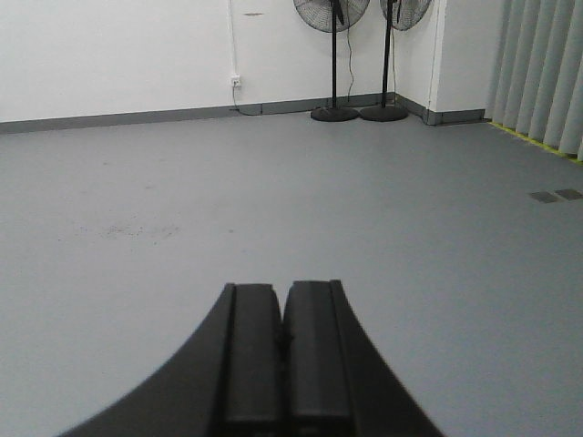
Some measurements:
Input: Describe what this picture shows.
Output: A mostly empty room with a wide grey floor and white walls, with two standing fans near the far corner and dark gripper fingers in the foreground.
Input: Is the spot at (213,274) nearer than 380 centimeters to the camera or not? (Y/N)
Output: Y.
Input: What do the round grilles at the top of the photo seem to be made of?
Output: metal wire
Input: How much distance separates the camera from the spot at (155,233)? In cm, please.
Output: In this image, the depth of the spot at (155,233) is roughly 207 centimeters.
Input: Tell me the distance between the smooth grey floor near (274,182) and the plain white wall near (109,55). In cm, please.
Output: Measured in 3D, the distance from the smooth grey floor near (274,182) to the plain white wall near (109,55) is 199 centimeters.
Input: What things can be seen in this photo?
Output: two standing fans, wall socket, cables, white walls, grey floor, pale ridged panel, dark gripper fingers
